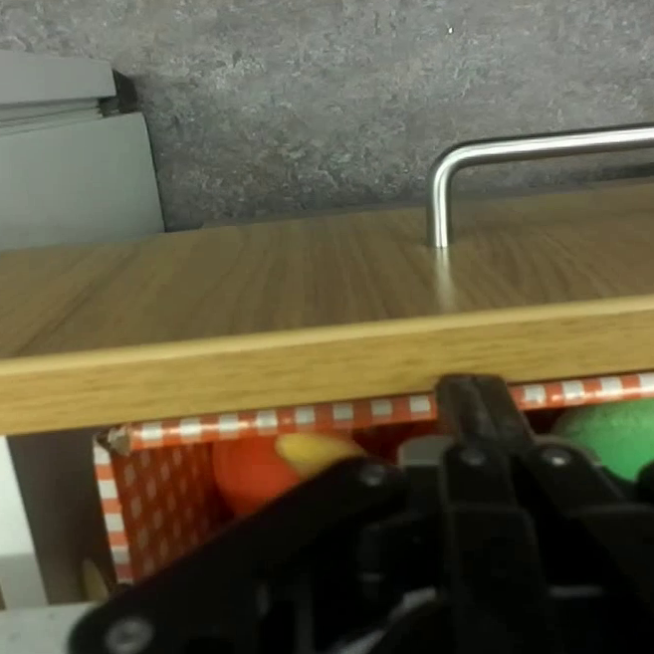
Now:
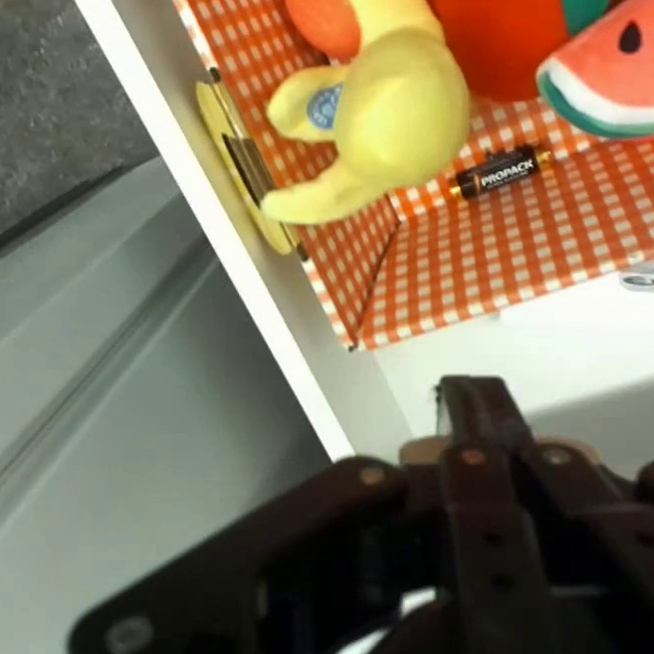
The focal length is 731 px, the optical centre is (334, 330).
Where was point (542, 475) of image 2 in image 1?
on the gripper
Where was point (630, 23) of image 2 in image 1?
out of view
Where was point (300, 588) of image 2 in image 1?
on the gripper
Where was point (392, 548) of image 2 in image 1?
on the gripper
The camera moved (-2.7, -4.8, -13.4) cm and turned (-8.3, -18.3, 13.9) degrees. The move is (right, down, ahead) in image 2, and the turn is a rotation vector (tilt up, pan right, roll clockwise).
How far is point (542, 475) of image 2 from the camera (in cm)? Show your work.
In image 1: it moves with the camera, so can't triangulate
Depth by eye ≈ 12.2 cm
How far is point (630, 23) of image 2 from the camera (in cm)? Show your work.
In image 1: out of view, so can't triangulate
Depth by eye ≈ 26.4 cm
